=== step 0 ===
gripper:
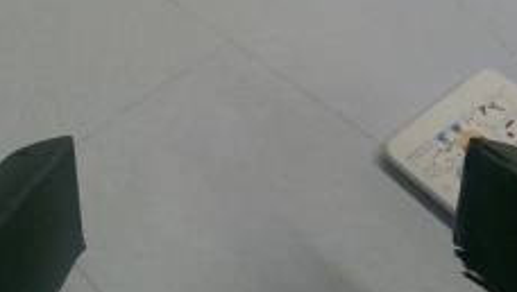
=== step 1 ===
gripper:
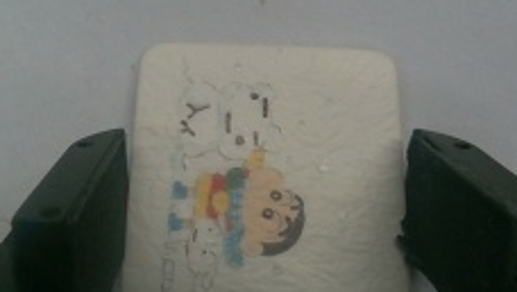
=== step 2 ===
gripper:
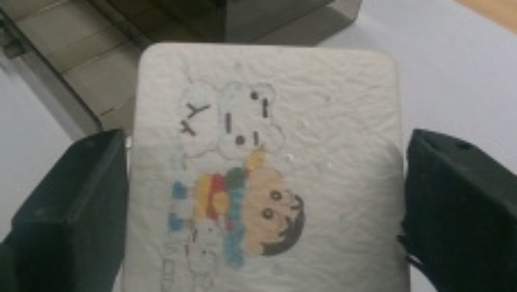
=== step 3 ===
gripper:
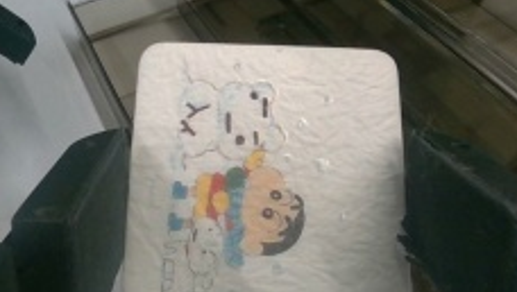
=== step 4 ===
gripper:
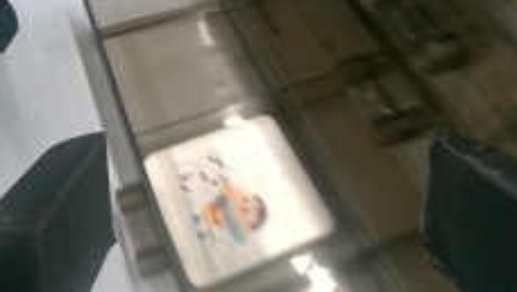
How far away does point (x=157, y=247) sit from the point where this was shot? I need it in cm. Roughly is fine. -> The camera is 16cm from point (x=157, y=247).
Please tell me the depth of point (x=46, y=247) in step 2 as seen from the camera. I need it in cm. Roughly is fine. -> 7cm.
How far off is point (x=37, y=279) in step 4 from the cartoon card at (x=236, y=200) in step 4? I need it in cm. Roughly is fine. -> roughly 13cm
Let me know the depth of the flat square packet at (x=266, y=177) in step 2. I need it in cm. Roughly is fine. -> It's roughly 10cm from the lens.
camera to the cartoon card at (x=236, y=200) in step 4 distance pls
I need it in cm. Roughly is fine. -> Close to 19cm.
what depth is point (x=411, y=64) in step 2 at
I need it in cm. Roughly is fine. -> 34cm from the camera.
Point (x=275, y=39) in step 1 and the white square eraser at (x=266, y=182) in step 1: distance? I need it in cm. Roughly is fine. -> 4cm
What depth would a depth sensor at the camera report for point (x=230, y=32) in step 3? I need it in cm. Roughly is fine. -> Looks like 30cm.
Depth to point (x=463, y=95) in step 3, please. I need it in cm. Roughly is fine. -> Somewhere near 15cm.
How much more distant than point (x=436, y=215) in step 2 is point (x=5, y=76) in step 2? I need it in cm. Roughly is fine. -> Point (x=5, y=76) in step 2 is 21cm farther back.
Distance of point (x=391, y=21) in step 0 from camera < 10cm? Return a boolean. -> false
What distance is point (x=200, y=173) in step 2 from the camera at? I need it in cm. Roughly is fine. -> Somewhere near 10cm.
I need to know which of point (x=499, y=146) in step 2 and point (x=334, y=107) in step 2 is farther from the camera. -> It's point (x=499, y=146) in step 2.
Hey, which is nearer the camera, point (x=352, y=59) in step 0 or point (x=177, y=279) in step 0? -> Should be point (x=177, y=279) in step 0.
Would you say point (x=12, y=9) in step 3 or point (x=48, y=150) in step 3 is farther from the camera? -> That would be point (x=12, y=9) in step 3.
